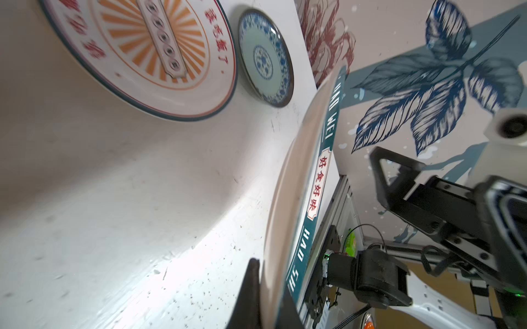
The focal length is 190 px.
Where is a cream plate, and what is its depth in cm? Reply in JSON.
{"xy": [154, 48], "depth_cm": 18.2}
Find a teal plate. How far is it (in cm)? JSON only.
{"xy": [266, 59], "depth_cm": 33.0}
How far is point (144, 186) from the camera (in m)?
0.168
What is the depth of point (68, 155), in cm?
13.3
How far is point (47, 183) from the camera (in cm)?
12.4
